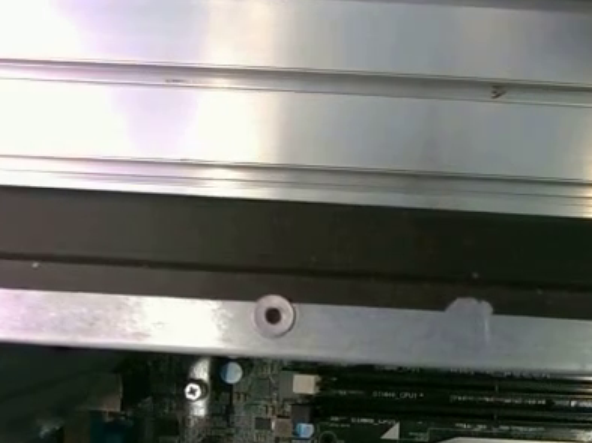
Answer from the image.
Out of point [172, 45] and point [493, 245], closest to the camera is point [493, 245].
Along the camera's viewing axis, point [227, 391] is 218 millimeters out.
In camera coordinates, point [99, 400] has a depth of 197 millimeters.
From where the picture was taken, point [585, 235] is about 66 millimeters away.
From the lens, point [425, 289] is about 69 millimeters away.
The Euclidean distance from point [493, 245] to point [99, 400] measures 166 millimeters.
